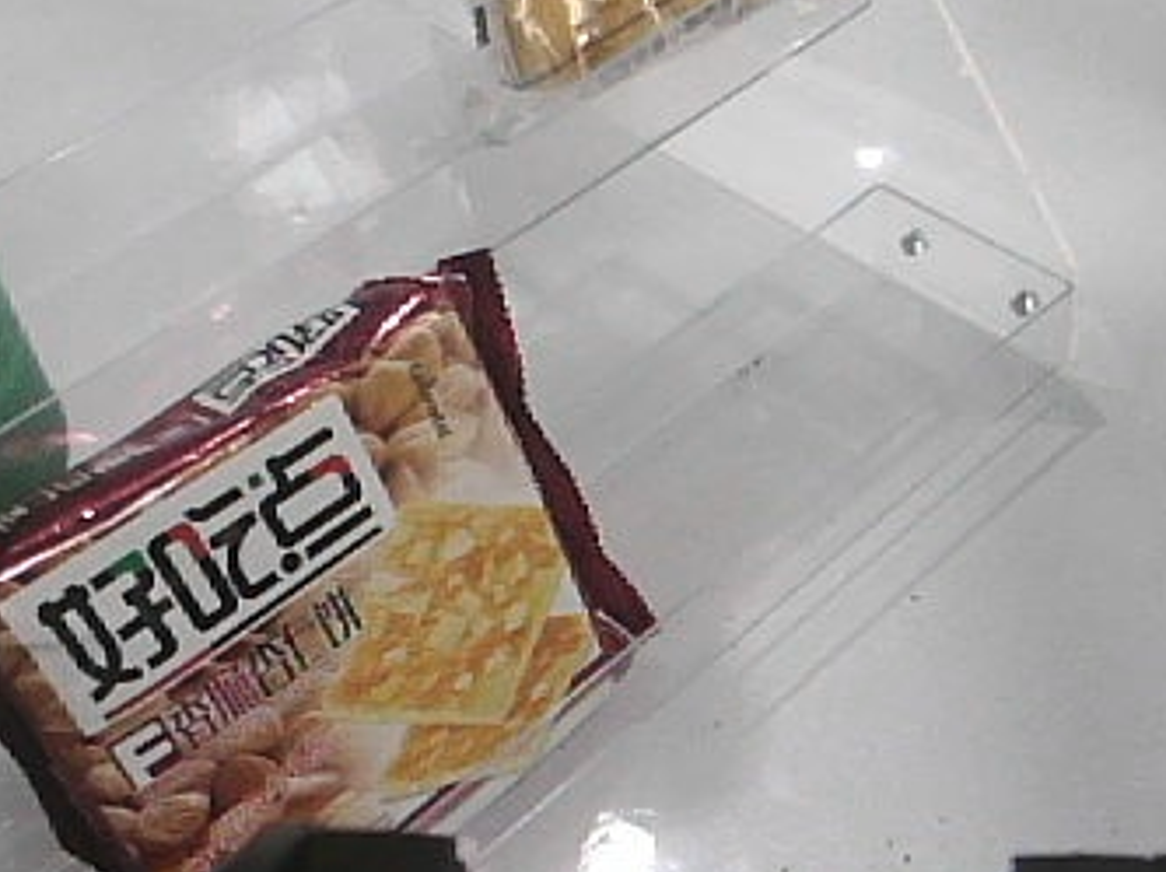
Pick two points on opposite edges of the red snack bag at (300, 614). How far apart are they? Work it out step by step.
Actual size ~ 13.7 cm
Opposite edges: (35, 788), (551, 451)
Size in the image = sqrt((551 - 35)**2 + (788 - 451)**2) = 616 px
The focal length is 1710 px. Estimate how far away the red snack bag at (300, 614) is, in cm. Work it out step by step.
Depth = focal length * actual size / size in the image = 1710 * 13.7 / 616 = 38.0 cm
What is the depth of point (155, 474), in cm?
34.8
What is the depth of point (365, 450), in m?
0.370
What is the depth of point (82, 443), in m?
0.358
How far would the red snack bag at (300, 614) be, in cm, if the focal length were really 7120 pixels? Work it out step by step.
Depth = focal length * actual size / size in the image = 7120 * 13.7 / 616 = 158.4 cm
